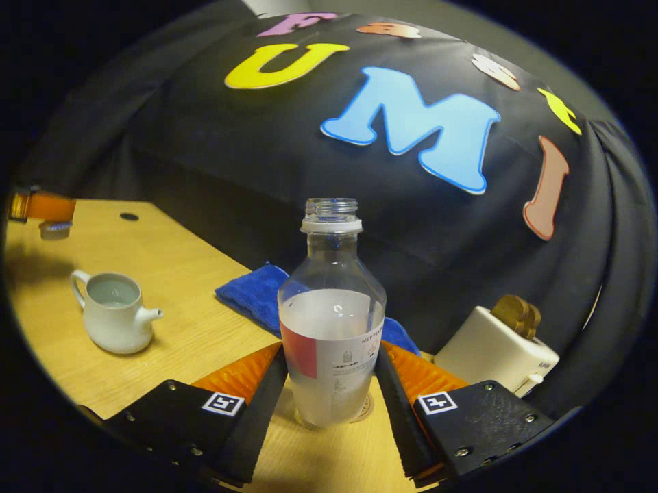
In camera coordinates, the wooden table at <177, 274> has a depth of 0.32 m.
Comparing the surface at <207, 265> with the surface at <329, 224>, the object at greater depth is the surface at <207, 265>.
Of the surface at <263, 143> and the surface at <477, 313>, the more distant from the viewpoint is the surface at <263, 143>.
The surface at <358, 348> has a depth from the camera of 0.09 m.
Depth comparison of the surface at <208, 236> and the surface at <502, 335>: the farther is the surface at <208, 236>.
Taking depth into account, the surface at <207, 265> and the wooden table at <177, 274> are 0.09 m apart.
